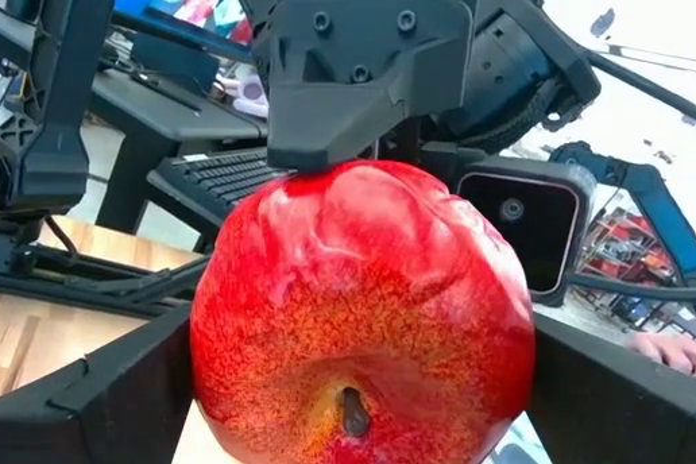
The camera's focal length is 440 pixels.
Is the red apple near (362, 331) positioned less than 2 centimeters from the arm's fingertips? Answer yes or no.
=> No.
